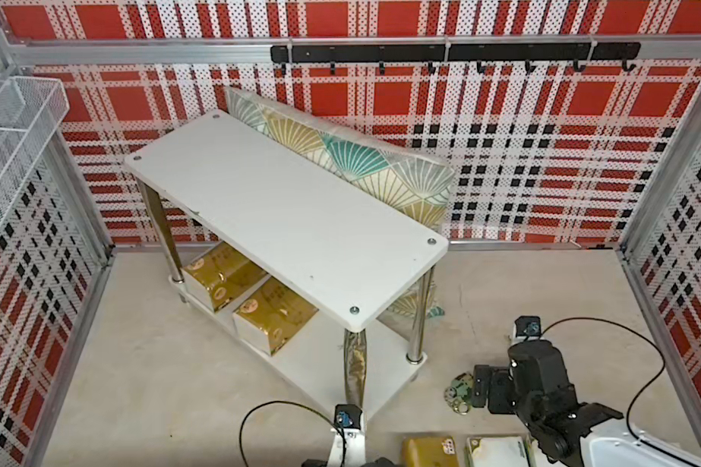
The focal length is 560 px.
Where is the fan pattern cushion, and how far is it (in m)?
(422, 191), 0.811 m
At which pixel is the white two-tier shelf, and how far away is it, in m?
(317, 279), 0.719 m
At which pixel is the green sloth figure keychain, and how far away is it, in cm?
(459, 395), 98.6 cm
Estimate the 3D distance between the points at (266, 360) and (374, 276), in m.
0.336
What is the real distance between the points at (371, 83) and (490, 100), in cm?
22.2
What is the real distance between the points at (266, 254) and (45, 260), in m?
0.560
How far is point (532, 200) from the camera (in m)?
1.215
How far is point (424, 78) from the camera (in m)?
0.987
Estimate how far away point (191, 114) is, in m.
1.033
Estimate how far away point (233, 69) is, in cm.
96.7
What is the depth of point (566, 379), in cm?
69.4
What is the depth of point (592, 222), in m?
1.243
